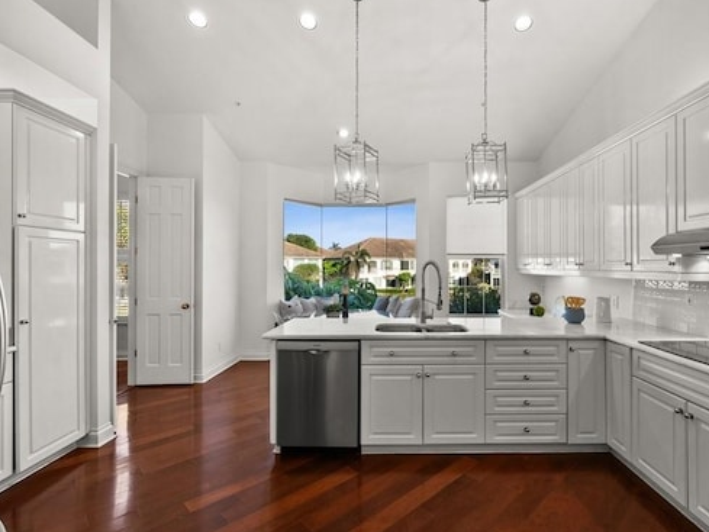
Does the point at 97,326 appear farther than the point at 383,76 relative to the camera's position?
No

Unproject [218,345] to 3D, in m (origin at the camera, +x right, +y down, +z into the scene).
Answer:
(-1.83, 1.10, 5.76)

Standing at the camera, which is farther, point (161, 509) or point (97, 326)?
point (97, 326)

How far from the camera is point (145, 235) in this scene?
5213mm

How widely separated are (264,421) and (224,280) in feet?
8.53

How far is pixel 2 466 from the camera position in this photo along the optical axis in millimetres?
2775

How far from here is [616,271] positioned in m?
3.23

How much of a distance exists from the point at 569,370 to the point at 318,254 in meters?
4.95

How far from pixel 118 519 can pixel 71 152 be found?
2.58 meters

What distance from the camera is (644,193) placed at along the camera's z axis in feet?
9.37

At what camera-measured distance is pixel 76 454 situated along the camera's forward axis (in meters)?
3.34

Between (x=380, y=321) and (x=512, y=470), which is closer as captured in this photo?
(x=512, y=470)

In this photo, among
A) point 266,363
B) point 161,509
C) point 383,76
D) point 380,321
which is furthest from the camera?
point 266,363

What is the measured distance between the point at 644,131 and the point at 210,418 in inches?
177

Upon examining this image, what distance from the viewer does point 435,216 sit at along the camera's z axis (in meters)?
6.23

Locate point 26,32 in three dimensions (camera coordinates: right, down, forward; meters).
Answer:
(-2.30, -1.66, 3.13)

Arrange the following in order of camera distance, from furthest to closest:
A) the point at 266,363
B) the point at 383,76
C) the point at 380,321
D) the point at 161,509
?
the point at 266,363
the point at 383,76
the point at 380,321
the point at 161,509

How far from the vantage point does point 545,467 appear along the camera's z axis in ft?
9.15

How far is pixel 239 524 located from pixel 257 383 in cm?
290

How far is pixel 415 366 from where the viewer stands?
303cm

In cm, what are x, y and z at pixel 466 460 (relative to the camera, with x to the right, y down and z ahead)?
(85, 146, 296)

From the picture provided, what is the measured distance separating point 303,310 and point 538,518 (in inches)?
190

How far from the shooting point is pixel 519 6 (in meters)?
3.58
